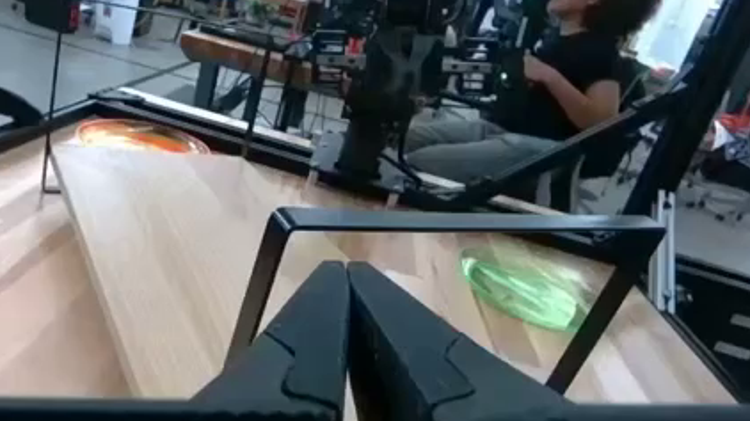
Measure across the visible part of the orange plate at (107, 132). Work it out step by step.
Physical size ≈ 15.6 cm
Edge pixels: (77, 130), (199, 140)
Size in the image = √((199 - 77)² + (140 - 130)²) = 122 px
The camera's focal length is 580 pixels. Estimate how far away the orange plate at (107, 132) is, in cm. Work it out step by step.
Depth = focal length · physical size / size in the image = 580 · 15.6 / 122 = 74.2 cm
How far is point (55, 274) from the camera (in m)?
0.42
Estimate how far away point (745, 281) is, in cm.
77.4
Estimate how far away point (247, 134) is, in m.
0.77
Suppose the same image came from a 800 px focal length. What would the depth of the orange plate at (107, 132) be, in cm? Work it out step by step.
Depth = focal length · physical size / size in the image = 800 · 15.6 / 122 = 102.3 cm
